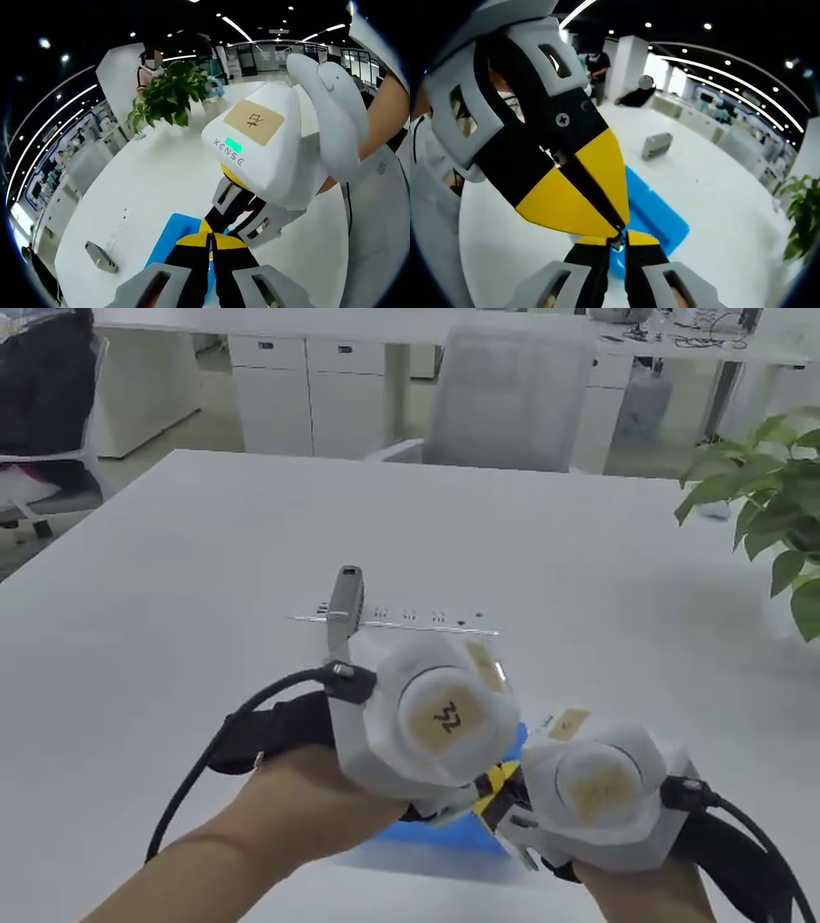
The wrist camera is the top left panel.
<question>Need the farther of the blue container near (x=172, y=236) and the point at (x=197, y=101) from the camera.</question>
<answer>The point at (x=197, y=101) is farther.</answer>
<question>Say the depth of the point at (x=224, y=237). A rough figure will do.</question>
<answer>10 centimetres, roughly.</answer>
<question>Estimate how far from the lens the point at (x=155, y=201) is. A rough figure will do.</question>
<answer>Around 37 centimetres.</answer>
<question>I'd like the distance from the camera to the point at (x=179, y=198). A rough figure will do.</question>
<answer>Close to 36 centimetres.</answer>
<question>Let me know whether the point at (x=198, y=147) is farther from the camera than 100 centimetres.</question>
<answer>no</answer>
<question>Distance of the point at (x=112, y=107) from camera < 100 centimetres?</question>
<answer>no</answer>
